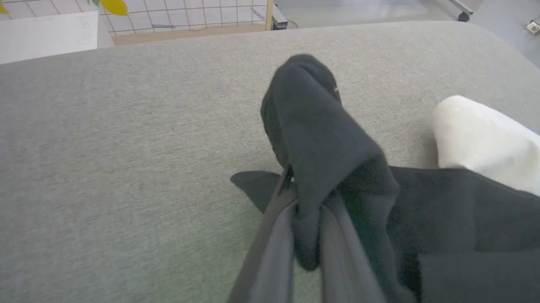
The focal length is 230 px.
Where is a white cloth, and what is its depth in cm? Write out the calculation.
Position in the image: (487, 144)
Edge pixels: (508, 185), (529, 130)
Size in pixels = √((529 − 508)² + (185 − 130)²) = 59 px
True size ≈ 4.5 cm
Depth = focal length × true size ÷ size in pixels = 230 × 4.5 ÷ 59 = 17.5 cm
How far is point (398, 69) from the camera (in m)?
0.268
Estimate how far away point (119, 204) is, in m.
0.129
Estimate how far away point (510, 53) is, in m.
0.387
